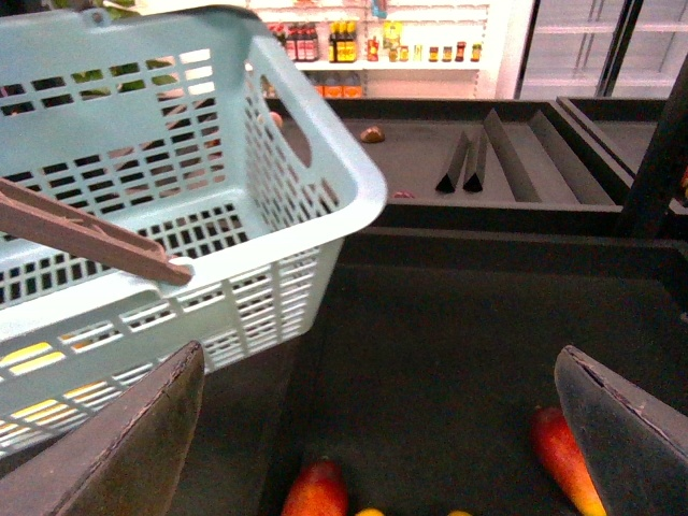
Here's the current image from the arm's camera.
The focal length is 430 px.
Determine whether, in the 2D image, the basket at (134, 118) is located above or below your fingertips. Above.
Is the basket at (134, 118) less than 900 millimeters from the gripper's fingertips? Yes.
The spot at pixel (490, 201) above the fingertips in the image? Yes.
